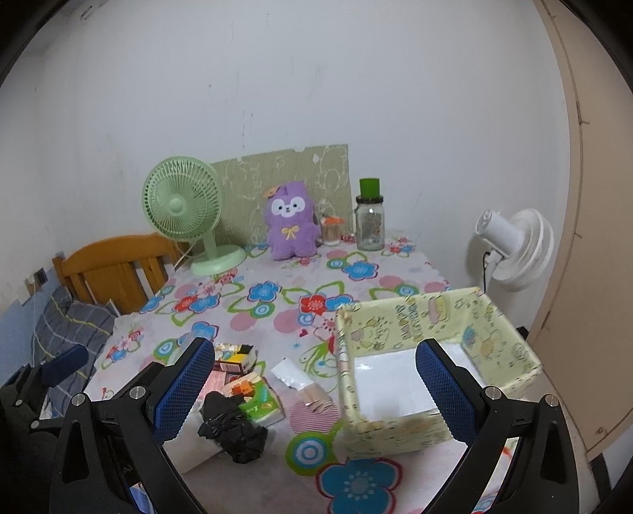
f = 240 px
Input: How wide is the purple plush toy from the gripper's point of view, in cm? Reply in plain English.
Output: The real-world width of the purple plush toy is close to 12.7 cm.
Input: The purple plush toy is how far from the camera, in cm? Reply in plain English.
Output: From the viewpoint of this photo, the purple plush toy is 62.2 cm away.
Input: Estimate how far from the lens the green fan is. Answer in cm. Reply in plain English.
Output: In camera coordinates, the green fan has a depth of 46.7 cm.
